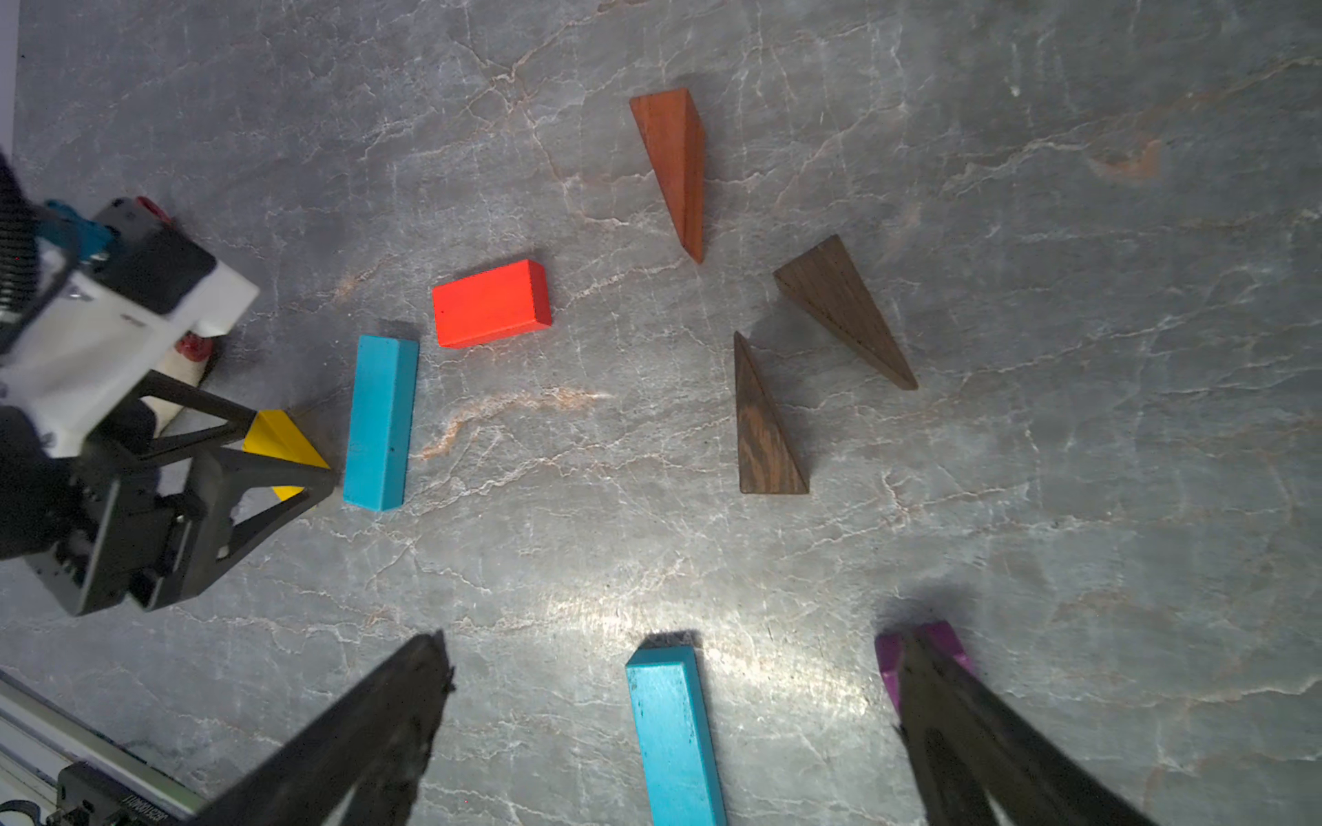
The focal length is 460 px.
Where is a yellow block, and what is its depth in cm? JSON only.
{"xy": [273, 437], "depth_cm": 27.7}
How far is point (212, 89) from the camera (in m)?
0.320
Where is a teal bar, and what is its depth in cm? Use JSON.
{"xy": [686, 798], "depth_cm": 20.1}
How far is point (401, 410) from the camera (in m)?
0.258
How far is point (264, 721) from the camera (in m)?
0.302
